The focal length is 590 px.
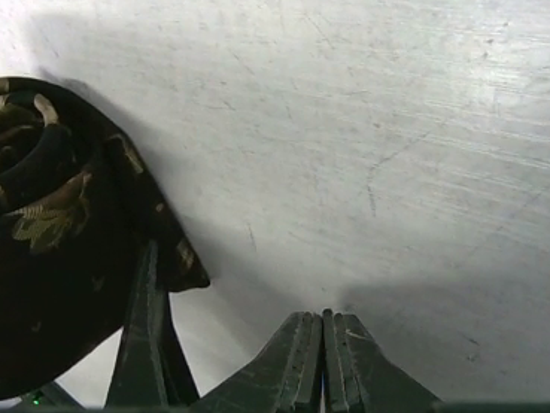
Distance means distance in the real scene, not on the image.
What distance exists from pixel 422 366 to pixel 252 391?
0.07m

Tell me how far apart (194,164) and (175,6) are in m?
0.05

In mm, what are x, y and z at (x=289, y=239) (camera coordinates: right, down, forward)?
(4, 9, 159)

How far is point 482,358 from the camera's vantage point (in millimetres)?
126

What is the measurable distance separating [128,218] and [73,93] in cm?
4.5

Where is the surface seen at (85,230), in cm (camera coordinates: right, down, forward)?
(-5.7, 0.7, 18.2)

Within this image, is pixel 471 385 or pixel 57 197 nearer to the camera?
pixel 471 385

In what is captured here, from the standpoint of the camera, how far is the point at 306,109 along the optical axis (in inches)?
5.08

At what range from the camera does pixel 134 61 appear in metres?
0.17

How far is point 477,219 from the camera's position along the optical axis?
10.9 centimetres

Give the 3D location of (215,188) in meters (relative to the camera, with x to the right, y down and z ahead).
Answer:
(-0.017, -0.005, 0.173)

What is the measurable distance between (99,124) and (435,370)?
129 millimetres

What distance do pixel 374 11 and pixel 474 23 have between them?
20 millimetres

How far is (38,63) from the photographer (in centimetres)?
22.0

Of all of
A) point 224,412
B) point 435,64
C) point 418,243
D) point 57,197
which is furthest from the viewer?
point 57,197

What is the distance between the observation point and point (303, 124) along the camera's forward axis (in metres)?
0.13

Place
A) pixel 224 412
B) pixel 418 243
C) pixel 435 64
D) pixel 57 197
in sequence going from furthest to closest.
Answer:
pixel 57 197 → pixel 418 243 → pixel 435 64 → pixel 224 412

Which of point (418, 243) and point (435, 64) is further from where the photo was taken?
point (418, 243)

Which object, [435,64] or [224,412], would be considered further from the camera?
[435,64]

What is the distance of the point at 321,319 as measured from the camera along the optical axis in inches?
5.02

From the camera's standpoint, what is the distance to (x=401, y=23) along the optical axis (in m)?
0.10

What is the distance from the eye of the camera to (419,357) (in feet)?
0.47

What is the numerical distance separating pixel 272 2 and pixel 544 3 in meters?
0.06
